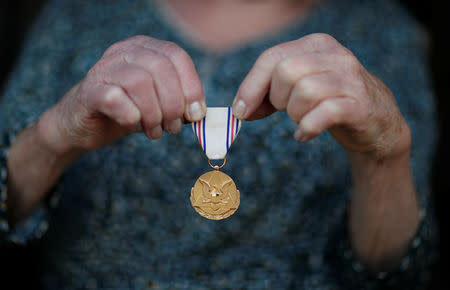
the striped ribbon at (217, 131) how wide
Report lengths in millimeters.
My estimate is 37 mm.
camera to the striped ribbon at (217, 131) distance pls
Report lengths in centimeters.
Depth: 47.2 cm.
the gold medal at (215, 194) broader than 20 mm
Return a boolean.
true
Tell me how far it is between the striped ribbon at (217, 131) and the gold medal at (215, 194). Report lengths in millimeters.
The distance is about 48 mm.
